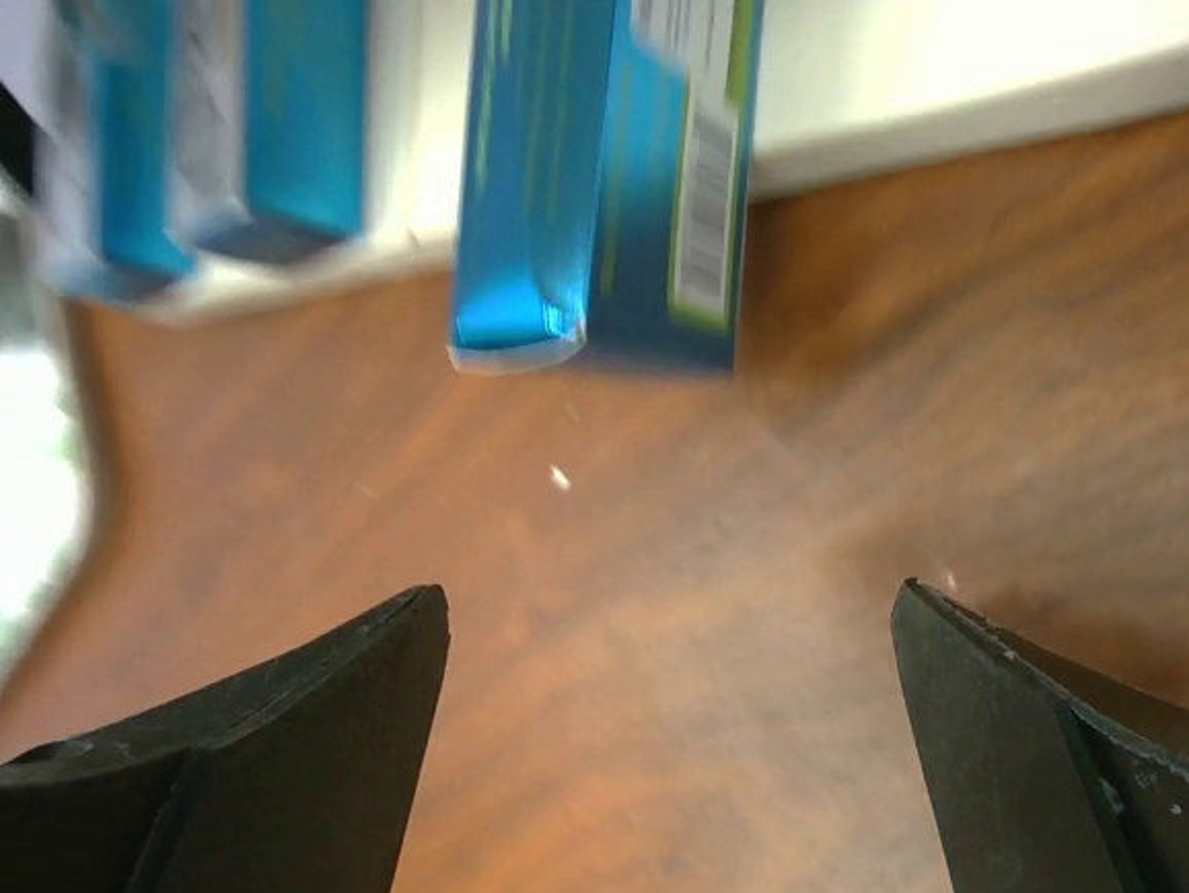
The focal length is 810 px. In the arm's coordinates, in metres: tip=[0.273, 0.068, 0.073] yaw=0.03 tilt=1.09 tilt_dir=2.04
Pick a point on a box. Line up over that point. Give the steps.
Box: at (609, 112)
Going straight down, the gripper lands at: (825, 591)
Error right in the image ≈ 0.001 m
Error up in the image ≈ 0.086 m
Image right, in the arm's axes = (cos(yaw), sin(yaw)) = (cos(0.03), sin(0.03)) = (1.000, 0.030)
Image up, in the arm's axes = (-sin(yaw), cos(yaw)) = (-0.030, 1.000)
Move = error right × image right + error up × image up = 0.001 × (1.000, 0.030) + 0.086 × (-0.030, 1.000) = (-0.002, 0.086) m
New position = tip + move = (0.273, 0.068) + (-0.002, 0.086) = (0.271, 0.154) m
Distance to move = √((-0.002)² + 0.086²) = 0.086 m
Lined up to begin with (within 0.02 m)? 0.086 ≥ 0.02, so no
